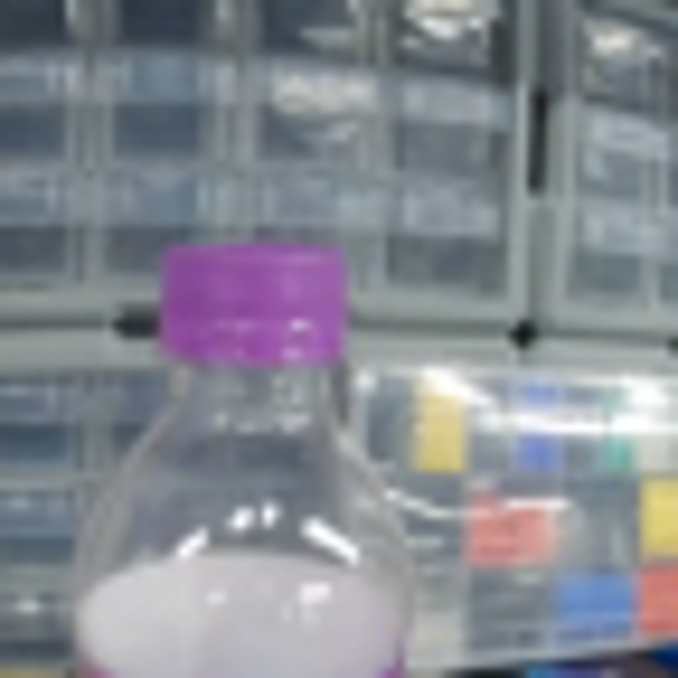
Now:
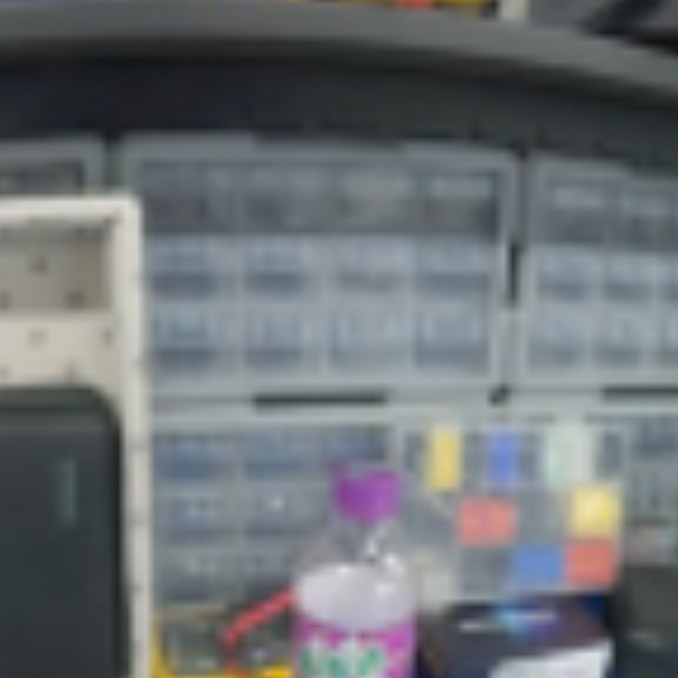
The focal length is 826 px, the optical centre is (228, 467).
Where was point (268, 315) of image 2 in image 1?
[146, 179]
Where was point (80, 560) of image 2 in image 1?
out of view
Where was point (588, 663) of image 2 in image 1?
out of view
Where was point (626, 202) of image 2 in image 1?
out of view
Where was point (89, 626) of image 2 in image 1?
out of view
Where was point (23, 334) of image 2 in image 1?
out of view
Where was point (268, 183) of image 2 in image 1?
out of view
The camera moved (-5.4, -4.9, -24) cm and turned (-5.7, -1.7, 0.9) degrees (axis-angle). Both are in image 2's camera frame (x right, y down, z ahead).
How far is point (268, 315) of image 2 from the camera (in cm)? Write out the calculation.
Match in image 1: (146, 179)
Lens distortion: too large to triangulate
Depth: about 55.9 cm
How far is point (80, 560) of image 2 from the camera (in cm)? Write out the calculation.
Match in image 1: out of view, so can't triangulate
Depth: about 51.0 cm
